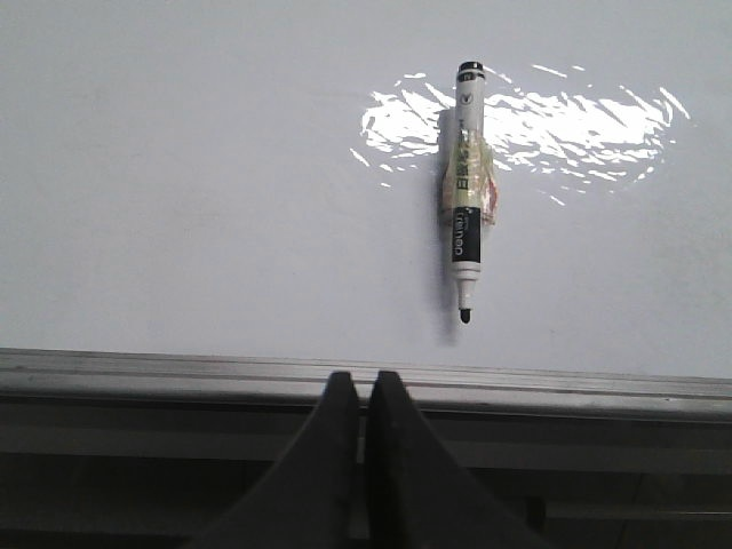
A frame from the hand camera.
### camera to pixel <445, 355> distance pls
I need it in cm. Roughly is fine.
29

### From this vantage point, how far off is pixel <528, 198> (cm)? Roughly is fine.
31

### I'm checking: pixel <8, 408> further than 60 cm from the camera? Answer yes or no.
No

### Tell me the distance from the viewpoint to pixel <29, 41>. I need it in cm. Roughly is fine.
31

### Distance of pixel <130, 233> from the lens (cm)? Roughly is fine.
29

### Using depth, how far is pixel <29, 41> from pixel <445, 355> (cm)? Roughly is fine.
28

